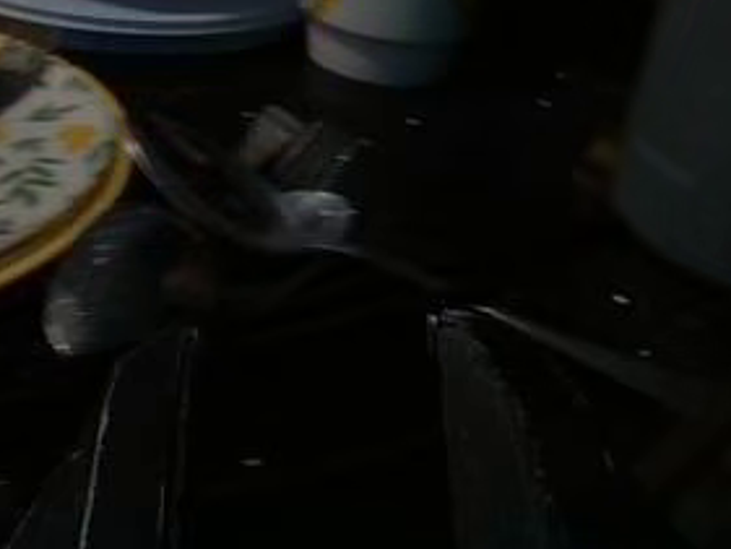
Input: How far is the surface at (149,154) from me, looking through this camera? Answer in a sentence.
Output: The z-distance from the camera to the surface at (149,154) is 306 millimeters.
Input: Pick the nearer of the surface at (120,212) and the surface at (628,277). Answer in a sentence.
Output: Of the surface at (628,277) and the surface at (120,212), the one nearer the lens is the surface at (120,212).
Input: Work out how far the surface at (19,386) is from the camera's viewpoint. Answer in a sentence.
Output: Along the camera's viewing axis, the surface at (19,386) is 236 millimeters out.
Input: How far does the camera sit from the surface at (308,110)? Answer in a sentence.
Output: The z-distance from the camera to the surface at (308,110) is 410 millimeters.
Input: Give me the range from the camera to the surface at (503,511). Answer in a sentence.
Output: In this image, the depth of the surface at (503,511) is roughly 87 millimeters.
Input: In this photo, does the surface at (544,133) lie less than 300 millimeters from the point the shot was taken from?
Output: No.
